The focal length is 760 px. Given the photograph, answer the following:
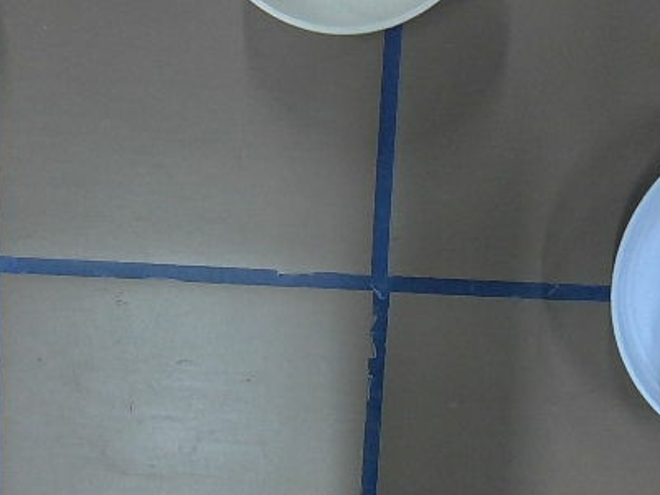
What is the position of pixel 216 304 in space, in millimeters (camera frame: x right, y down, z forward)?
(-70, 35, 469)

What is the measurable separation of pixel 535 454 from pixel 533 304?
0.314 feet

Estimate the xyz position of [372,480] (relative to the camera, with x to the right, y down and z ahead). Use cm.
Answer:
(2.7, 14.8, 47.6)

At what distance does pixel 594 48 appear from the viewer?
458 mm

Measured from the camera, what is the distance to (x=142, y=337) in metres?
0.470

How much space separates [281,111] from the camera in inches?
18.14

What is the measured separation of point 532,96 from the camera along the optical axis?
460mm

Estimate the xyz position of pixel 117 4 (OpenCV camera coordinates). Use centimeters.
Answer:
(-12.5, -14.2, 45.7)

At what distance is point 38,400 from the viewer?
0.473m

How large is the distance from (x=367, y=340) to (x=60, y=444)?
206 millimetres

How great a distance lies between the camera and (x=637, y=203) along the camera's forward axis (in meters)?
0.465

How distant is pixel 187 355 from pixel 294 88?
6.90 inches

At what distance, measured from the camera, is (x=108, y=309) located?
469 millimetres

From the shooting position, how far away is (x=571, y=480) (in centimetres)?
47.6

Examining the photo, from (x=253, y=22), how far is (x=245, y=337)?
0.188m

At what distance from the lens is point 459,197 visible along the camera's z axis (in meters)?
0.464

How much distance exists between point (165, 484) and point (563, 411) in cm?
25.5

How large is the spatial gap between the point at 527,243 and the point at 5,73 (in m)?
0.329
